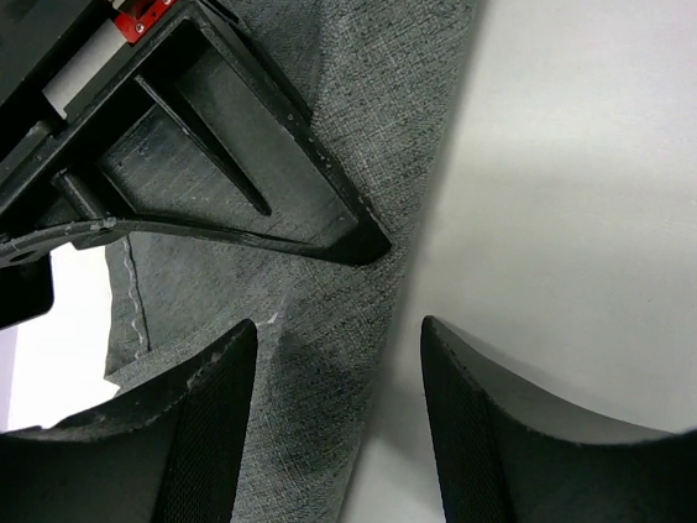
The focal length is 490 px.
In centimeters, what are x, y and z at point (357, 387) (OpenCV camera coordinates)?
(0.3, 4.3, 16.6)

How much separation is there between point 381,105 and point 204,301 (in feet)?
0.423

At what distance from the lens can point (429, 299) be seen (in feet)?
0.508

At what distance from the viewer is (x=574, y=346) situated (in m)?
0.124

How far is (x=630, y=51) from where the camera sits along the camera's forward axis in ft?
0.389

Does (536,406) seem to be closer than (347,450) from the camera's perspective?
Yes

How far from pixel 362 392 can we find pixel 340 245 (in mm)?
56

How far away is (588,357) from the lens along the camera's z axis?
0.397 ft

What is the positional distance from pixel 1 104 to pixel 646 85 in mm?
161

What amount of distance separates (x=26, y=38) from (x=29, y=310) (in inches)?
4.67

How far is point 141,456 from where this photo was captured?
65mm

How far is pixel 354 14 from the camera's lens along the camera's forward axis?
5.72 inches

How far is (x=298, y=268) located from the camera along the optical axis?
6.97 inches

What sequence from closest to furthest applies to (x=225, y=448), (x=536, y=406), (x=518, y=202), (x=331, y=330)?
1. (x=536, y=406)
2. (x=225, y=448)
3. (x=518, y=202)
4. (x=331, y=330)

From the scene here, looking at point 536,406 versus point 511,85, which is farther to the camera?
point 511,85

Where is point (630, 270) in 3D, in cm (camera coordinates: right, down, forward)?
(6.7, 0.2, 11.6)

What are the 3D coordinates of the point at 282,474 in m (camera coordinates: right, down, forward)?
(-0.024, 0.077, 0.175)

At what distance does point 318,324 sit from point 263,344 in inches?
1.13

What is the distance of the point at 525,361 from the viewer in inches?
5.21

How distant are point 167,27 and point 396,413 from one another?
0.131m

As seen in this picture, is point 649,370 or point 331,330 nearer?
point 649,370

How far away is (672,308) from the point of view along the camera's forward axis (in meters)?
0.109

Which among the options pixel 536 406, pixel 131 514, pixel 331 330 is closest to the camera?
pixel 131 514
